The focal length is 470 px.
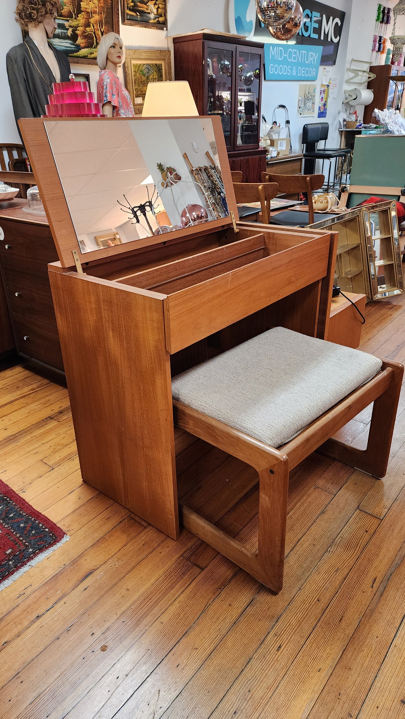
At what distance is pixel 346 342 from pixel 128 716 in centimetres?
188

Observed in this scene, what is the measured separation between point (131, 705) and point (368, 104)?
9015 millimetres

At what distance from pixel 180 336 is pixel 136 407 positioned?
0.27 metres

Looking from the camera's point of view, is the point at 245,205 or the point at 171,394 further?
the point at 245,205

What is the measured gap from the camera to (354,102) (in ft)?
24.6

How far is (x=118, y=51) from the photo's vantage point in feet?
10.9

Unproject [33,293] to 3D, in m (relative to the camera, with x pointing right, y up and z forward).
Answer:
(-0.75, 0.29, 2.10)

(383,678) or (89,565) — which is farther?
(89,565)

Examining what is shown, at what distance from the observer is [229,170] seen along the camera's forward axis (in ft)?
5.65

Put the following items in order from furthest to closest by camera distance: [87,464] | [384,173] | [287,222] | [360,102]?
[360,102], [384,173], [287,222], [87,464]

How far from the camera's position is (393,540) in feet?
4.64

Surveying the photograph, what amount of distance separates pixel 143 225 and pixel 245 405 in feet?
2.10

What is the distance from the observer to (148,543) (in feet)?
4.63

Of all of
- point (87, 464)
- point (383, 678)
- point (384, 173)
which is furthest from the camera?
point (384, 173)

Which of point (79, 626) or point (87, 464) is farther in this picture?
point (87, 464)

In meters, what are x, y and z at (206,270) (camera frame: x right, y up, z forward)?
(0.01, 0.29, 1.54)

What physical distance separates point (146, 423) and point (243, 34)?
16.6ft

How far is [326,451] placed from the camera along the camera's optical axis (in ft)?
5.85

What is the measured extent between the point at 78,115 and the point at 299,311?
101 centimetres

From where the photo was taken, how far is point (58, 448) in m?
1.86

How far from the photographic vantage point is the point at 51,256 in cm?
191

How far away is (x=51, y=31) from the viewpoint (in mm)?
2957

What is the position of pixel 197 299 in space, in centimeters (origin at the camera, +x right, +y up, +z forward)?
(-1, 15, 115)
